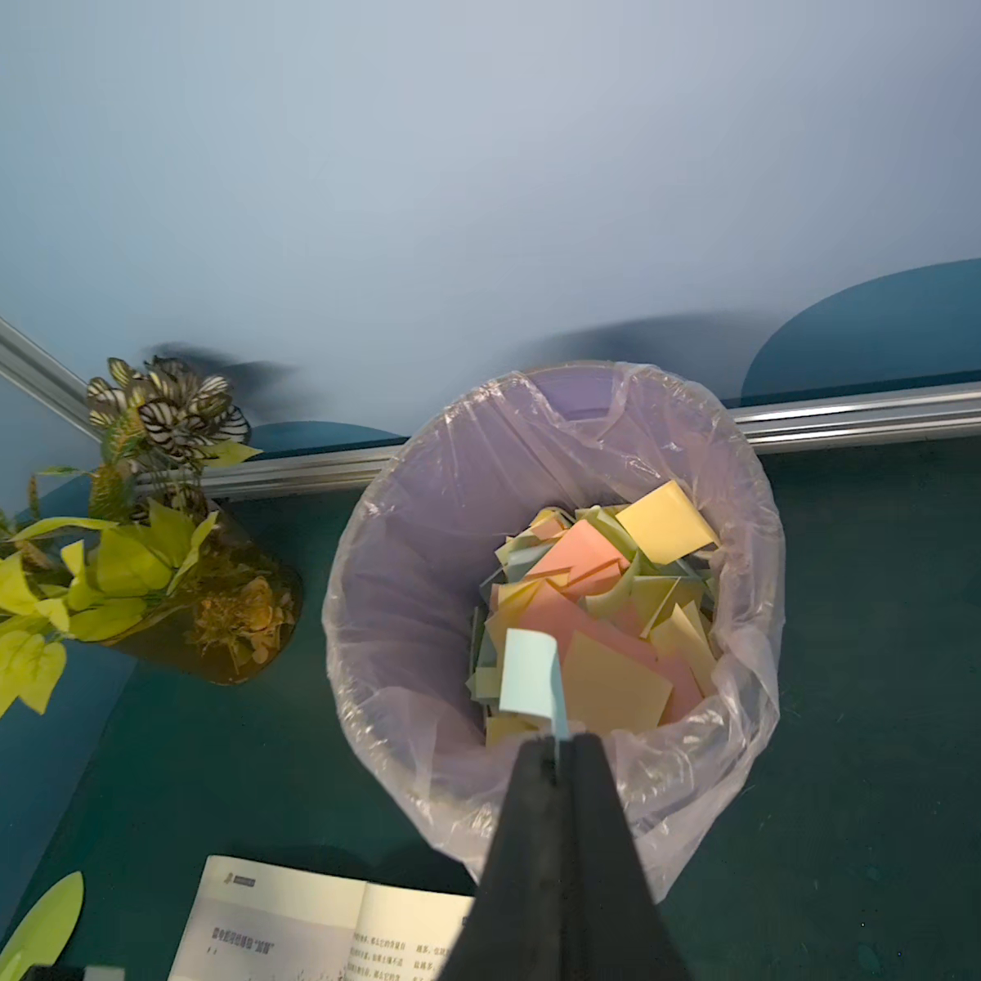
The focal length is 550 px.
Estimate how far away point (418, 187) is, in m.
0.419
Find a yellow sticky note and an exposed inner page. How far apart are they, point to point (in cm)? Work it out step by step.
Yellow sticky note: at (661, 522), depth: about 40.6 cm
Exposed inner page: at (269, 925), depth: about 47.9 cm
Offset in the image plane: about 46.7 cm
Depth offset = 47.9 - 40.6 = 7.3 cm
Straight-line distance = sqrt(offset in the image plane^2 + depth offset^2) = sqrt(46.7^2 + 7.3^2) = 47.3 cm
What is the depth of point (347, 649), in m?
0.290
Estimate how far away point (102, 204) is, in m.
0.459
